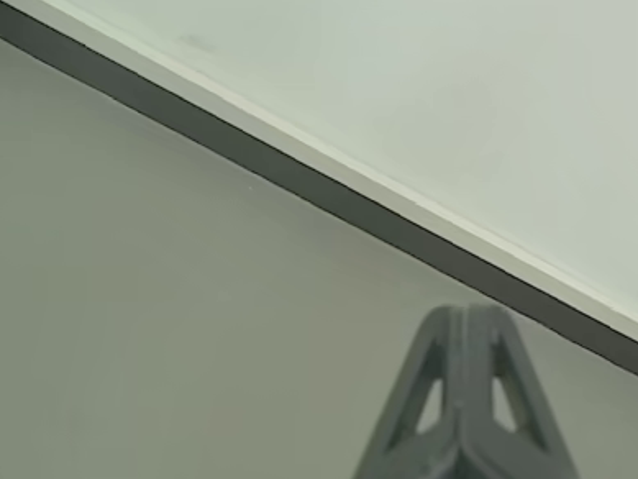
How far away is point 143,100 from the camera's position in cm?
78.3

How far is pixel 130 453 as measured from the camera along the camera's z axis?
568 mm

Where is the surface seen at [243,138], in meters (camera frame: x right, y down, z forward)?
(-0.066, -0.094, 0.775)

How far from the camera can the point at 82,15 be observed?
0.745m

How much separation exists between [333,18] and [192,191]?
20.5cm

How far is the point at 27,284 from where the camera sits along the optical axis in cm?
63.2

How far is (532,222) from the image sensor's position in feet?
2.425

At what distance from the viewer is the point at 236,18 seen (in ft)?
2.326

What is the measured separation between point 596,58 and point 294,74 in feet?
0.855

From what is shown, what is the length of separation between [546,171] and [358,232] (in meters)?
0.203

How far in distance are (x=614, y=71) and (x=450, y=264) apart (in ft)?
0.844

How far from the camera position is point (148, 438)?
58.1cm

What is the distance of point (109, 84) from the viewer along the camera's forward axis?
2.570ft

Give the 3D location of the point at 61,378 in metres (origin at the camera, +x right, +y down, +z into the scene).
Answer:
(-0.178, 0.098, 0.589)

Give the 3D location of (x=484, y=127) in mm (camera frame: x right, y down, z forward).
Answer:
(148, -100, 698)

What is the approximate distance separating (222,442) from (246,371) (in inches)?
2.72

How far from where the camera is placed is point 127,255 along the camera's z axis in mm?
686
